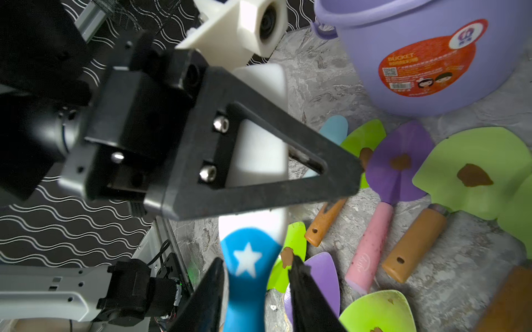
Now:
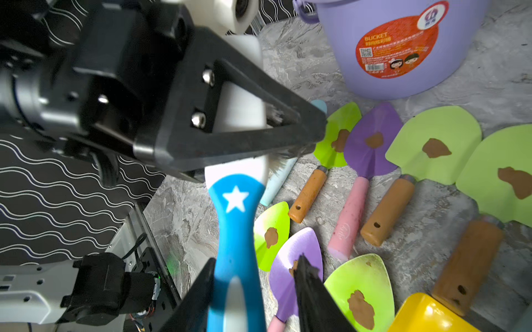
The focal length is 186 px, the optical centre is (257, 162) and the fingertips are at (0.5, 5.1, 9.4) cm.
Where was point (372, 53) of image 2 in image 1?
[397, 73]
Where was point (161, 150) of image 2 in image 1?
[168, 209]
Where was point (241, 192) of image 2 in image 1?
[254, 251]
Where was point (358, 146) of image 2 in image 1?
[381, 168]
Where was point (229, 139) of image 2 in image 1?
[240, 195]
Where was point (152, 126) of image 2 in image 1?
[161, 183]
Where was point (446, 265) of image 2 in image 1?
[484, 314]
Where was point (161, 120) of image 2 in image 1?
[169, 177]
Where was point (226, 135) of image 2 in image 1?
[236, 190]
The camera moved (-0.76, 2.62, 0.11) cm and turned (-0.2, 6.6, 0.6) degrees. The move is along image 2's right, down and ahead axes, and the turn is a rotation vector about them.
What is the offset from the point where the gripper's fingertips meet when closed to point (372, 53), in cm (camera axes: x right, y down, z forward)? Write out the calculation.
In image 1: (397, 73)
Lens distortion: small, but non-square pixels can throw off triangulation
Depth ≈ 22.1 cm
Right of the camera ≈ 13.7 cm
Down from the camera ≈ -12.1 cm
From the fingertips = (right, down, depth) − fingertips = (13.7, -12.1, 22.1) − (0.5, 5.1, 9.4) = (13.2, -17.2, 12.7) cm
Would the fingertips close on that exact spot? no
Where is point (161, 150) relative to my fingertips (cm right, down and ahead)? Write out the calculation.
In image 1: (168, 209)
Lens distortion: small
With the camera's turn undone = (168, 209) rotated by (0.2, -6.6, -0.6) degrees = (141, 212)
Disparity in y = 212 − 150 = 62 px
Pixels from centre = 212 − 162 = 50 px
Depth = (focal length × move down − pixels from centre × move ahead) / disparity = (186 × 2.62 − 50 × 0.11) / 62 = (487.32 − 5.5) / 62 = 481.82 / 62 = 7.8 cm
Right of the camera = (x − centre x) × depth / focal length = (161 − 257) × 7.8 / 186 = -4.0 cm
Down from the camera = (y − centre y) × depth / focal length = (150 − 162) × 7.8 / 186 = -0.5 cm
From the fingertips = (right, down, depth) − fingertips = (-4.0, -0.5, 7.8) − (0.5, 5.1, 9.4) = (-4.5, -5.6, -1.6) cm
Would the fingertips close on that exact spot? no
